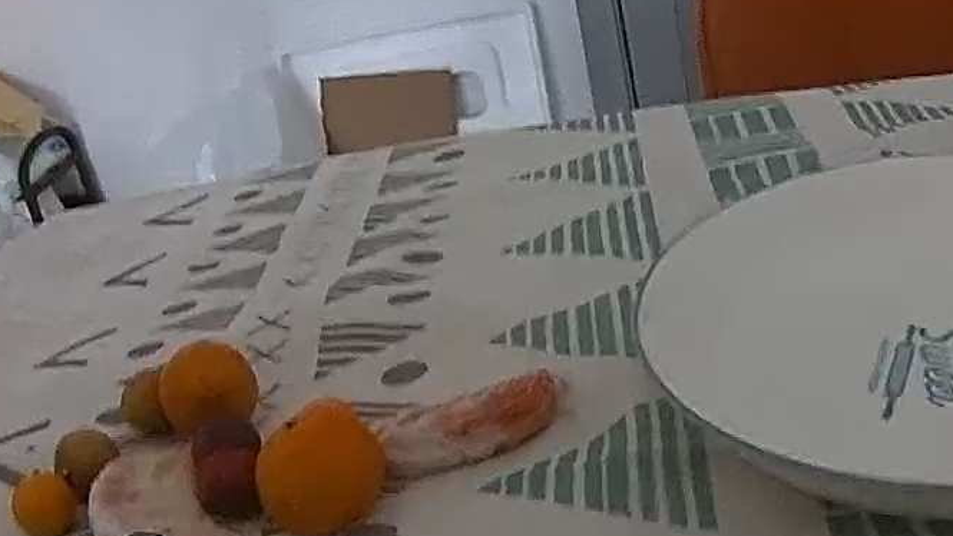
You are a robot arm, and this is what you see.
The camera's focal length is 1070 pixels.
From the camera's view, relative to the white plate at (906, 334), the small orange fruit at (317, 465) is on the left.
The small orange fruit at (317, 465) is the target; the vertical direction the white plate at (906, 334) needs to travel in the image is down.
